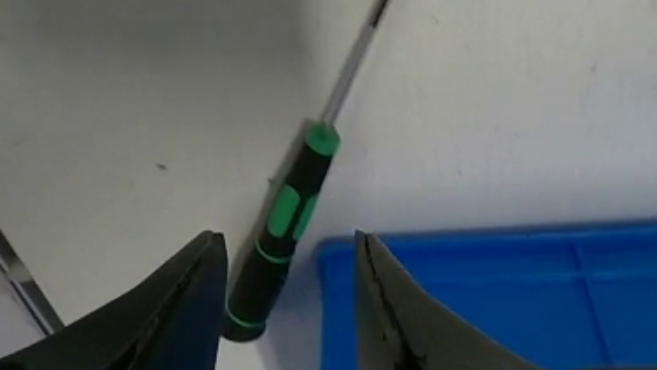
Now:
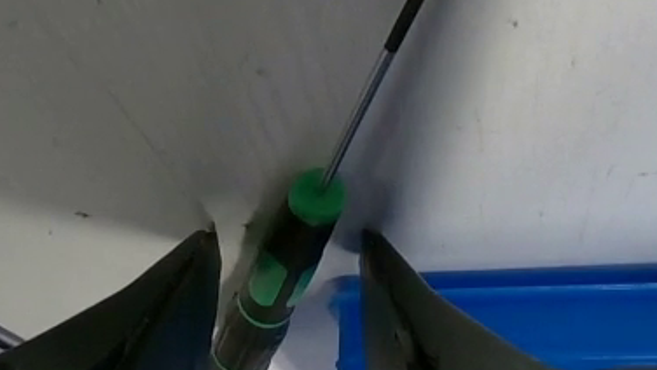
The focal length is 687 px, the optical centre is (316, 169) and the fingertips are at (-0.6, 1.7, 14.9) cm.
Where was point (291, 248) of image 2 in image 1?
[303, 178]
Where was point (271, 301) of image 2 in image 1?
[284, 230]
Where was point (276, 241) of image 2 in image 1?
[293, 174]
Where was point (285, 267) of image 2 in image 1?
[298, 194]
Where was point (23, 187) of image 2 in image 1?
[132, 139]
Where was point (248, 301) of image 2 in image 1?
[266, 236]
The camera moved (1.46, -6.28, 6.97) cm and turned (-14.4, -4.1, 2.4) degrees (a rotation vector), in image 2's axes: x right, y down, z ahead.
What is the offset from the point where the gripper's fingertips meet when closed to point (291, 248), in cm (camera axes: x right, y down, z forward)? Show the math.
In image 1: (303, 178)
Lens distortion: small
Corrected for the turn = (303, 178) rotated by (14.4, 4.1, -2.4) degrees = (349, 2)
Disparity in y = 2 − 248 = -246 px
Pixels from centre = 2 − 169 = -167 px
Depth = (focal length × move down − pixels from centre × move ahead) / disparity = (687 × (-6.28) − (-167) × 6.97) / (-246) = (-4314.36 − (-1163.99)) / (-246) = -3150.37 / (-246) = 12.8 cm
Right of the camera = (x − centre x) × depth / focal length = (291 − 316) × 12.8 / 687 = -0.5 cm
Down from the camera = (y − centre y) × depth / focal length = (248 − 169) × 12.8 / 687 = 1.5 cm
Offset = (right, down, depth) − fingertips = (-0.5, 1.5, 12.8) − (-0.6, 1.7, 14.9) = (0.1, -0.2, -2.1) cm
If I closed now, would that point be between the fingertips? maybe
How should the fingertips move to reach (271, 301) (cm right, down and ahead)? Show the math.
In image 1: (284, 230)
Lens distortion: small
Corrected for the turn = (284, 230) rotated by (14.4, 4.1, -2.4) degrees = (332, 56)
Disparity in y = 56 − 301 = -245 px
Pixels from centre = 56 − 169 = -113 px
Depth = (focal length × move down − pixels from centre × move ahead) / disparity = (687 × (-6.28) − (-113) × 6.97) / (-245) = (-4314.36 − (-787.61)) / (-245) = -3526.75 / (-245) = 14.4 cm
Right of the camera = (x − centre x) × depth / focal length = (271 − 316) × 14.4 / 687 = -0.9 cm
Down from the camera = (y − centre y) × depth / focal length = (301 − 169) × 14.4 / 687 = 2.8 cm
Offset = (right, down, depth) − fingertips = (-0.9, 2.8, 14.4) − (-0.6, 1.7, 14.9) = (-0.3, 1.1, -0.5) cm
If I closed now, would that point be between the fingertips? yes
